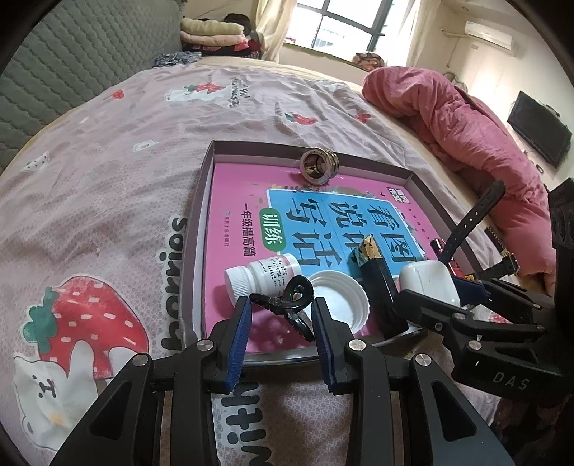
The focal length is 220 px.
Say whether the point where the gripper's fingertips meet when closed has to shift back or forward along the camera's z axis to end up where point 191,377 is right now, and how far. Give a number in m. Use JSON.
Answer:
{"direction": "back", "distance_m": 0.072}

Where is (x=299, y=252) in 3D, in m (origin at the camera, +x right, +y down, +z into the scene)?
(0.014, 0.006, 0.183)

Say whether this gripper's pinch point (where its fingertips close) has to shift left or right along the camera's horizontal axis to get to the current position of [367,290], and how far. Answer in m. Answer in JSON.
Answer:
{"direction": "right", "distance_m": 0.065}

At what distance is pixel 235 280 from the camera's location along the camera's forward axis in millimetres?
129

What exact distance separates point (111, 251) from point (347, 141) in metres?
0.427

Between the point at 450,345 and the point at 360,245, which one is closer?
the point at 450,345

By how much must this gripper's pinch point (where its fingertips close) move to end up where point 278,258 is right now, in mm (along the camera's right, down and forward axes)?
(-3, -27, 13)

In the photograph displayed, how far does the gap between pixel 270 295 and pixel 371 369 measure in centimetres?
8.1

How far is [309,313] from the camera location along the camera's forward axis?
0.131 m

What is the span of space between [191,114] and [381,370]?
0.430 meters

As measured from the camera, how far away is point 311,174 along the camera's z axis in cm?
24.9

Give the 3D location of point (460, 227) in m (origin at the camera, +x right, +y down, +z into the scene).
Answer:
(0.141, -0.015, 0.134)

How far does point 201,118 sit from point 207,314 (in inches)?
13.28

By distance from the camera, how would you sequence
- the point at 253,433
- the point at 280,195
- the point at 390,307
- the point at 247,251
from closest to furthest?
1. the point at 253,433
2. the point at 390,307
3. the point at 247,251
4. the point at 280,195

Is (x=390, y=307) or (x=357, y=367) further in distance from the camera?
(x=390, y=307)

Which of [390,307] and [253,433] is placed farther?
[390,307]

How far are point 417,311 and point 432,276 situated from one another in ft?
0.125

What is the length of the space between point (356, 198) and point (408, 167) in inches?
10.68

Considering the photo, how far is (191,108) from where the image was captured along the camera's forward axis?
34.1cm

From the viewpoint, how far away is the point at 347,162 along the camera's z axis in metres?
0.275

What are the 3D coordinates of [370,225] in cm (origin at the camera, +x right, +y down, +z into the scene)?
(9.5, -2.3, 22.7)

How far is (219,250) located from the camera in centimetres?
16.6

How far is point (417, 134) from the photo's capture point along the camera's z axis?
2.359 feet

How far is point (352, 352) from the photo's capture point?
72mm

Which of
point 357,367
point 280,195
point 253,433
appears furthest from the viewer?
point 280,195

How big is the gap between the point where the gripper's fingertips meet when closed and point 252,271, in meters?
0.027

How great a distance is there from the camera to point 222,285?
0.149m
